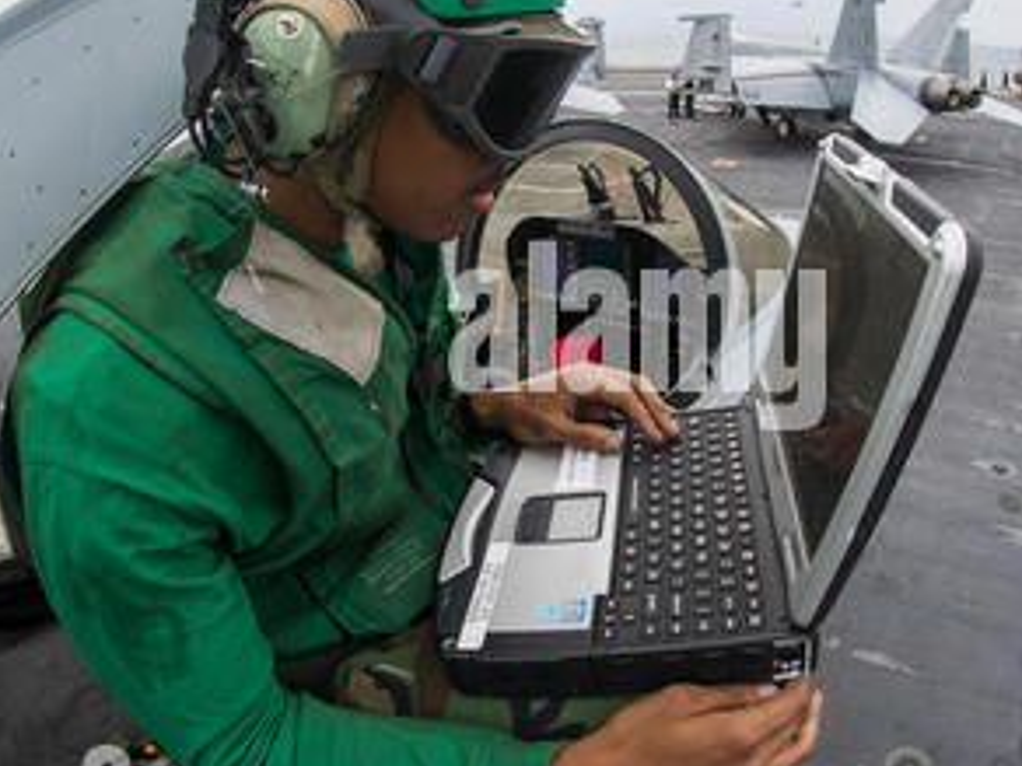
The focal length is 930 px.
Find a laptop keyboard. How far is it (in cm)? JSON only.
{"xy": [687, 536], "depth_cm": 86.6}
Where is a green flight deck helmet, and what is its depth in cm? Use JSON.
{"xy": [383, 22], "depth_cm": 62.5}
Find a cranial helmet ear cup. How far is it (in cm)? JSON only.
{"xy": [302, 68], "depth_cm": 60.8}
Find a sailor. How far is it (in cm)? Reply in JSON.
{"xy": [341, 403], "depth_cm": 70.4}
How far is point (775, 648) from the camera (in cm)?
72.0
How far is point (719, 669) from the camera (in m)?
0.728
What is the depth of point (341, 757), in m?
0.676
